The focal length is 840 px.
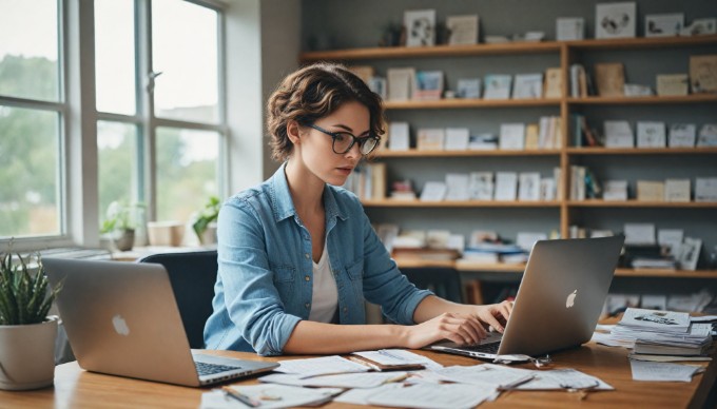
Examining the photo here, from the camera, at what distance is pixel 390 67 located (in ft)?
18.4

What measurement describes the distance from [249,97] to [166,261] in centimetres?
282

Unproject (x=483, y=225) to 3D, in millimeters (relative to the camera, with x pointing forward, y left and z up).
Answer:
(5457, -812, -134)

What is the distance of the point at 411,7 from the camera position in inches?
218

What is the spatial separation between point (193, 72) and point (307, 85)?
2.84 meters

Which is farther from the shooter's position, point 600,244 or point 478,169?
point 478,169

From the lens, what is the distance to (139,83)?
4.33 meters

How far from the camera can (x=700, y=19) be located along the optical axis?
16.3 feet

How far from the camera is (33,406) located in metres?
1.49

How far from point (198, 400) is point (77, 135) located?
2605 millimetres

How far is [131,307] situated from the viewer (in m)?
1.59

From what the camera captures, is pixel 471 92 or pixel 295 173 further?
pixel 471 92

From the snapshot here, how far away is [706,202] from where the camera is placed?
4863mm

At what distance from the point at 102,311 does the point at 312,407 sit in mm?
508

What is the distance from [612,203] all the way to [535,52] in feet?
3.52

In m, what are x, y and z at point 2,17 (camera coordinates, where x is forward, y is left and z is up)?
(3.45, 1.46, 0.77)

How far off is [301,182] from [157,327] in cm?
74

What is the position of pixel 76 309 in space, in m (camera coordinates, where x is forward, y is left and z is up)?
(1.71, 0.57, -0.21)

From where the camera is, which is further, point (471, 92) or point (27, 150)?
point (471, 92)

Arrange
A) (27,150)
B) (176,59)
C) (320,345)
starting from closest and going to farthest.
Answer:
(320,345) → (27,150) → (176,59)

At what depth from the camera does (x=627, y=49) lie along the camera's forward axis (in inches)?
202

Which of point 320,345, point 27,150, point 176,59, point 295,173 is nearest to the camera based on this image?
point 320,345

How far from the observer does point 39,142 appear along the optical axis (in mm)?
3699
